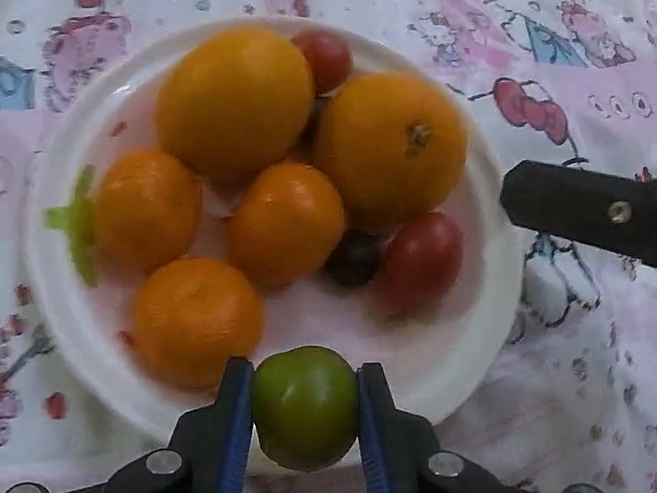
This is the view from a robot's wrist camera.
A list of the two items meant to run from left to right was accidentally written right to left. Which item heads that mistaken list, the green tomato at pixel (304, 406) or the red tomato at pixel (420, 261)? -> the red tomato
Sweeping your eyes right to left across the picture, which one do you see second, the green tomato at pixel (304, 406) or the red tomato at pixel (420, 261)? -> the green tomato
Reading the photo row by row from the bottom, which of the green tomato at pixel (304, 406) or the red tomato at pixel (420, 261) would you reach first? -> the green tomato
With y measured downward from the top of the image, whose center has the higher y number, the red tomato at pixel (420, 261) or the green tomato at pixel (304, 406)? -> the green tomato
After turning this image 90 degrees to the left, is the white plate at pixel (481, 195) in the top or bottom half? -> top
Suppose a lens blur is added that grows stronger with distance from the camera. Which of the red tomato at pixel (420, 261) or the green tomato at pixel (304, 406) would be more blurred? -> the red tomato
